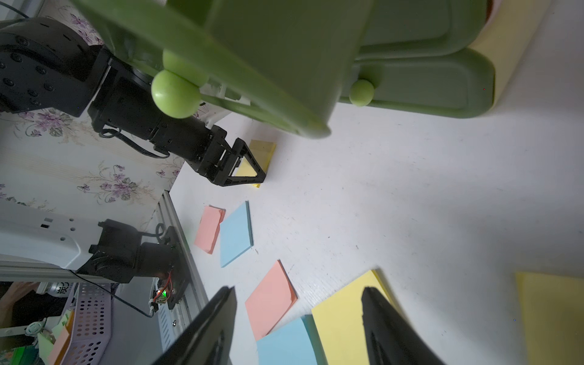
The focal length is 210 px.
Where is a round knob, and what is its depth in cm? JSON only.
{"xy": [362, 89], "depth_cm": 20.0}
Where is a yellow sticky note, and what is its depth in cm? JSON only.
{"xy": [337, 314], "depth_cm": 19.0}
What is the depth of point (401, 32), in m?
0.127
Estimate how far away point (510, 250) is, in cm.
13.5
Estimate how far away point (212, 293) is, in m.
0.331
